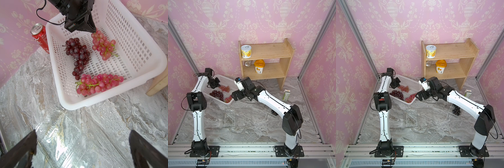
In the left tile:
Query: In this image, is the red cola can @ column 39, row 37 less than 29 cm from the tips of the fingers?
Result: No
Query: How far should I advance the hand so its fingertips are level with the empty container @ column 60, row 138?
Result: 14.1 cm
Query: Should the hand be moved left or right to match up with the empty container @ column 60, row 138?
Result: Left
